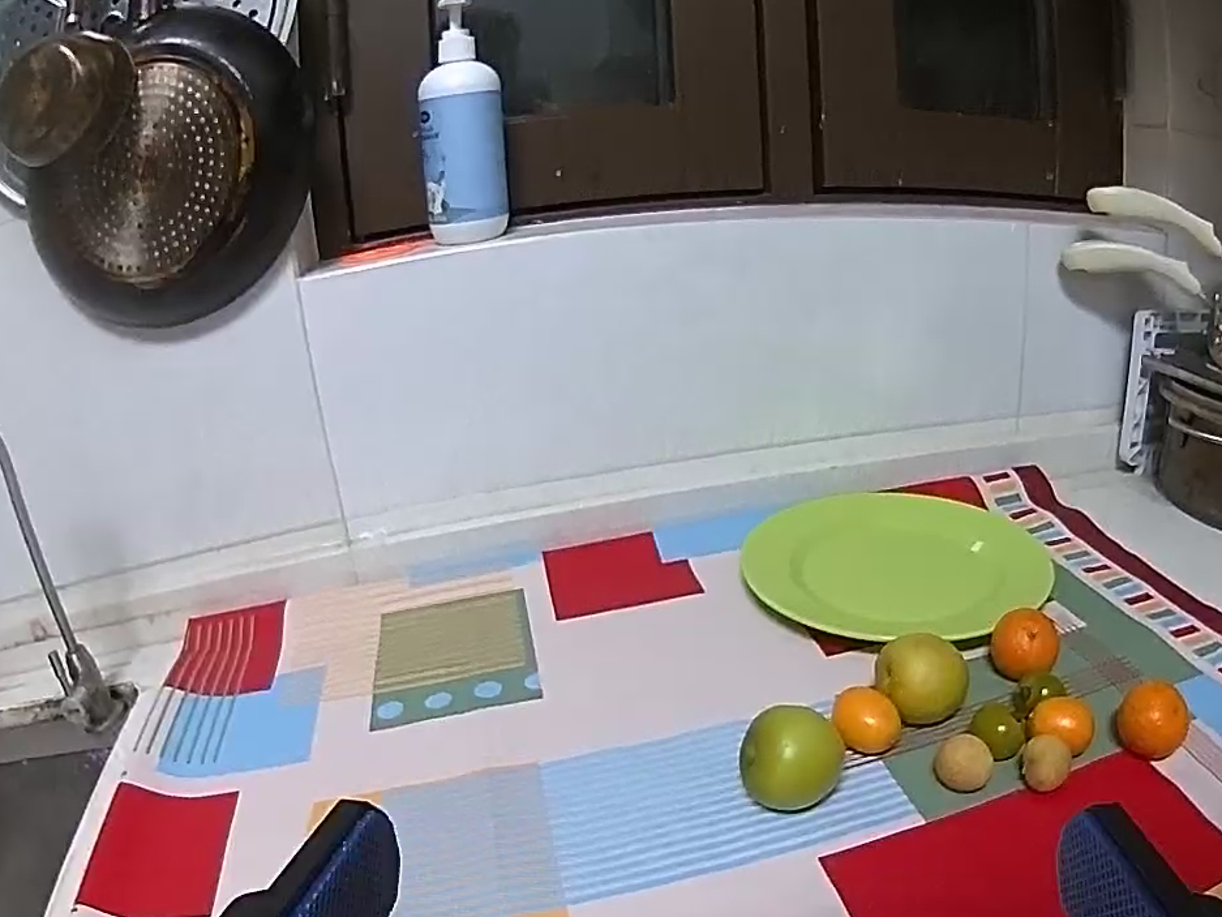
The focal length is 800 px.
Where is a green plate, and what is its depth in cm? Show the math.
Position in the image: (864, 568)
Edge pixels: (741, 567), (1053, 567)
Size in the image = 1053 − 741 = 312 px
Real size ≈ 22.2 cm
Distance = focal length × real size ÷ size in the image = 800 × 22.2 ÷ 312 = 56.9 cm
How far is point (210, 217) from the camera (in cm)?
39.7
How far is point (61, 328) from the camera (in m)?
0.417
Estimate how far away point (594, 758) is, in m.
0.411
